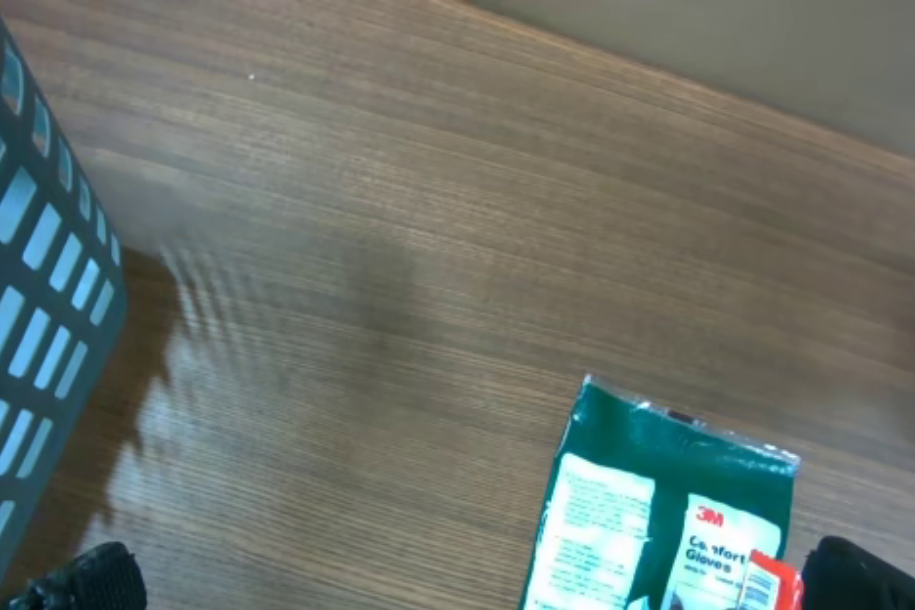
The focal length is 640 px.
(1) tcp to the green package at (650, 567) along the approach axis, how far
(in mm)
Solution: roughly 176 millimeters
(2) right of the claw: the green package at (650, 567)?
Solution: yes
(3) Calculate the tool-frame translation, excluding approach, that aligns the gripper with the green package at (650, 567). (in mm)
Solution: right by 92 millimeters / down by 173 millimeters
